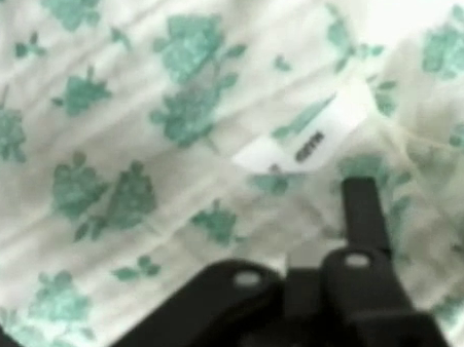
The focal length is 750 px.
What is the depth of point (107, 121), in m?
0.160
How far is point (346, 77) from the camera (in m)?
0.156
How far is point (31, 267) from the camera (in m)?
0.166
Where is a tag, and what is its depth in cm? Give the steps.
Pixel: (298, 154)
Edges: (255, 173), (370, 107)
Span in pixels = √((370 − 255)² + (173 − 107)²) = 133 px
Actual span ≈ 2.8 cm
Depth = focal length × actual span ÷ span in pixels = 750 × 2.8 ÷ 133 = 15.8 cm
